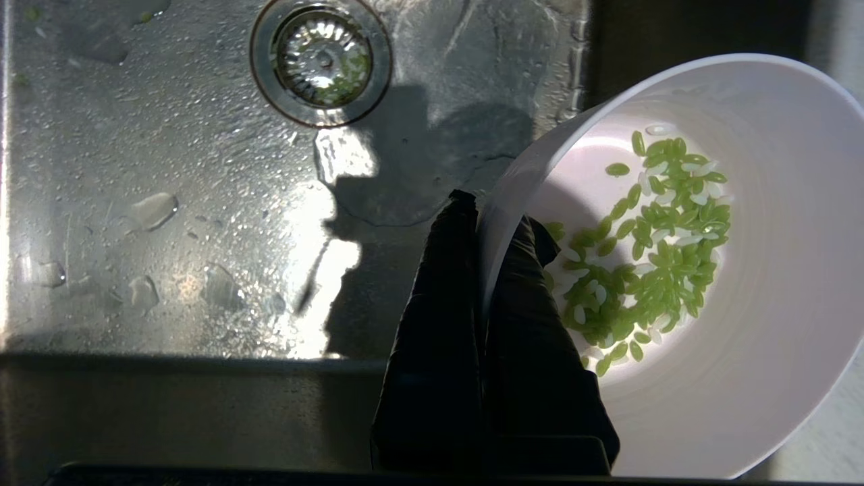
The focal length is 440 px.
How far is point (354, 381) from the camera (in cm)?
40.4
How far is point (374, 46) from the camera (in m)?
0.38
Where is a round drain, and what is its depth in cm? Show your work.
Position in the image: (320, 61)
Endpoints: (252, 63), (390, 63)
Apparent size = 390 - 252 = 138 px
Actual size ≈ 11.7 cm
Distance from the camera = focal length · actual size / apparent size = 440 · 11.7 / 138 = 37.3 cm
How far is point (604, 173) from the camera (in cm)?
15.4
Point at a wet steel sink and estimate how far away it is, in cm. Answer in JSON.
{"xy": [169, 202], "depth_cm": 37.4}
